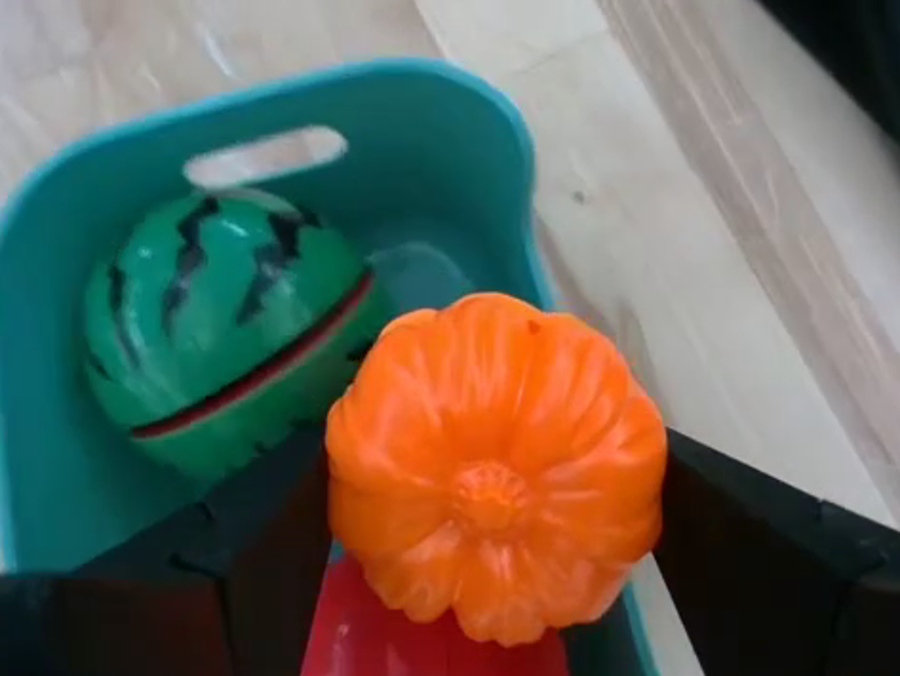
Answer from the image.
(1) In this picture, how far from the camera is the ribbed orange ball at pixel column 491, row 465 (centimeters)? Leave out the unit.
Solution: 8.5
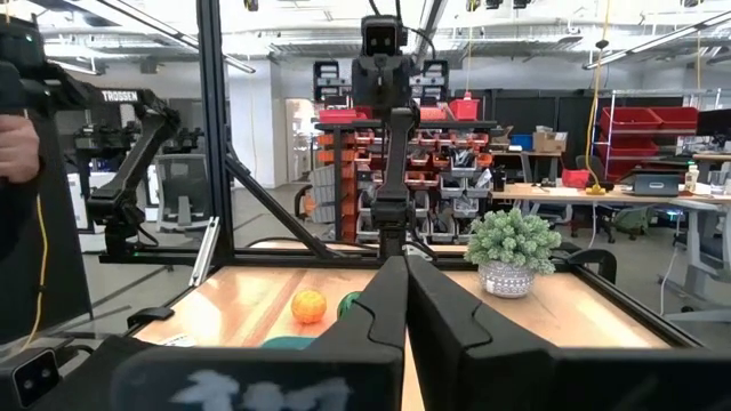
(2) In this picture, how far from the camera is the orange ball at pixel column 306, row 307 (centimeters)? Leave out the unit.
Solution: 52.7
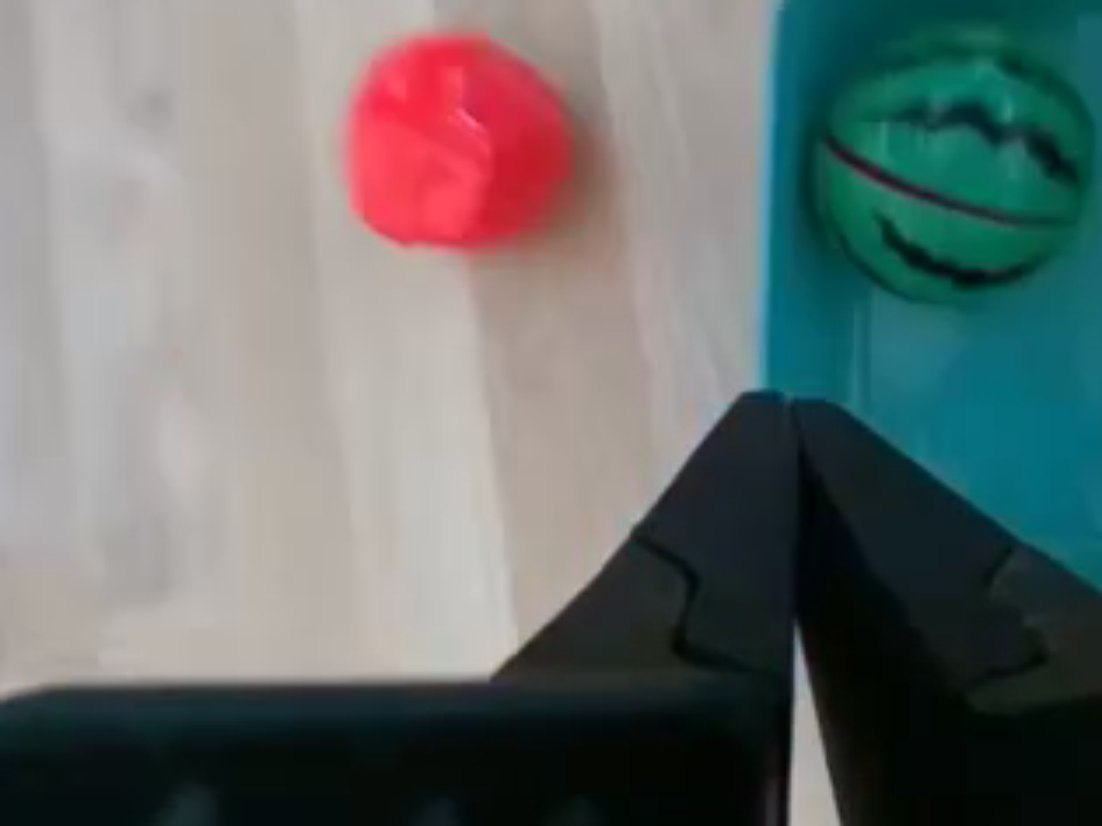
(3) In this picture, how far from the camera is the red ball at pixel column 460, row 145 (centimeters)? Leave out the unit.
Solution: 26.7
